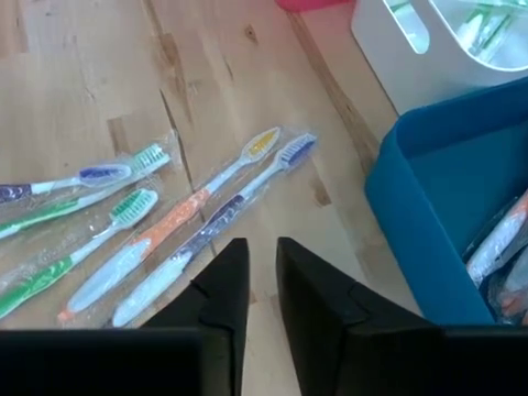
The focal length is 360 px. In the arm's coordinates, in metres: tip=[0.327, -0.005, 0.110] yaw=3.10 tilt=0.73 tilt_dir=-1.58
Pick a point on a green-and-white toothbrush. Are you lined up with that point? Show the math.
Green-and-white toothbrush: pixel (131, 210)
Where the gripper would land, going straight down: (257, 297)
Error right in the image ≈ -0.079 m
Error up in the image ≈ 0.052 m
Image right, in the arm's axes = (cos(yaw), sin(yaw)) = (cos(3.10), sin(3.10)) = (-0.999, 0.042)
Image up, in the arm's axes = (-sin(yaw), cos(yaw)) = (-0.042, -0.999)
Move = error right · image right + error up · image up = -0.079 · (-0.999, 0.042) + 0.052 · (-0.042, -0.999) = (0.077, -0.055) m
Target = tip + move = (0.327, -0.005) + (0.077, -0.055) = (0.404, -0.060) m
Length of the move = √(0.077² + (-0.055)²) = 0.095 m
Lined up (within 0.02 m)? 0.095 ≥ 0.02, so no
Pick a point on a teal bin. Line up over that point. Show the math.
Teal bin: pixel (465, 150)
Where the gripper would land, going straight down: (257, 297)
Error right in the image ≈ 0.153 m
Error up in the image ≈ 0.103 m
Image right, in the arm's axes = (cos(yaw), sin(yaw)) = (cos(3.10), sin(3.10)) = (-0.999, 0.042)
Image up, in the arm's axes = (-sin(yaw), cos(yaw)) = (-0.042, -0.999)
Move = error right · image right + error up · image up = 0.153 · (-0.999, 0.042) + 0.103 · (-0.042, -0.999) = (-0.157, -0.096) m
Target = tip + move = (0.327, -0.005) + (-0.157, -0.096) = (0.170, -0.101) m
Length of the move = √((-0.157)² + (-0.096)²) = 0.184 m
Lined up already (within 0.02 m)? 0.184 ≥ 0.02, so no
